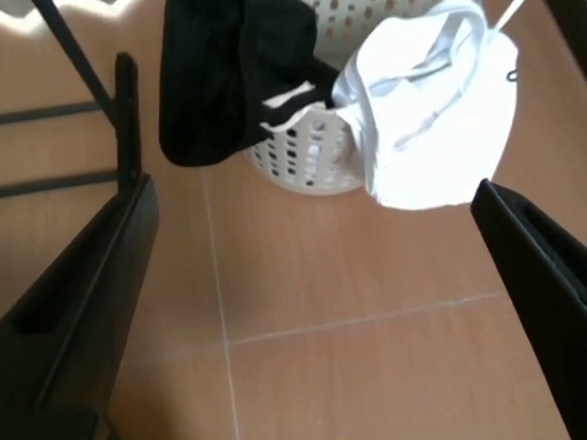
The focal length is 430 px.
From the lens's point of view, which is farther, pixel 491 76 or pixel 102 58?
pixel 102 58

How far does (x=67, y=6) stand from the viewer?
3.182ft

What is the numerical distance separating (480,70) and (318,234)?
400mm

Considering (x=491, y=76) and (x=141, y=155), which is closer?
(x=491, y=76)

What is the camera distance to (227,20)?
0.497 meters

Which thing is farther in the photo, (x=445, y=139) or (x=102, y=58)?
(x=102, y=58)

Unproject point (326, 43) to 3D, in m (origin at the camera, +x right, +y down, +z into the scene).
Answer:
(0.068, -0.361, 0.888)

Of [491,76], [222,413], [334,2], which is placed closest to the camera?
[491,76]

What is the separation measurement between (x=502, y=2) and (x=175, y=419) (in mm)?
1089

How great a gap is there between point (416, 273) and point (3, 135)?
83.4cm

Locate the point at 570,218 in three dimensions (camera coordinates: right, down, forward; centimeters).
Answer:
(50.8, -0.3, 80.7)

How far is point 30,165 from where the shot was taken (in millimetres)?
824

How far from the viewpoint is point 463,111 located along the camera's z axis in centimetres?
47.4

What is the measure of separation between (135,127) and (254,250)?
13.31 inches

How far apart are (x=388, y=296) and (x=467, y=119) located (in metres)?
0.363

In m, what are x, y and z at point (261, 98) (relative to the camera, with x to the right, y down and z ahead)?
(-0.034, -0.131, 0.466)

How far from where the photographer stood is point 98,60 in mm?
919

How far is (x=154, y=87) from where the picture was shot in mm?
893

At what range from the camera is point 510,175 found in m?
0.836

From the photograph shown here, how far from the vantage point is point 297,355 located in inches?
27.99

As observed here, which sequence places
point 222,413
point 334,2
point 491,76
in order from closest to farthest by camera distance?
point 491,76 < point 222,413 < point 334,2

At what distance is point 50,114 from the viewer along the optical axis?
862 millimetres

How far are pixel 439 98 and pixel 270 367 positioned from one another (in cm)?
47.5
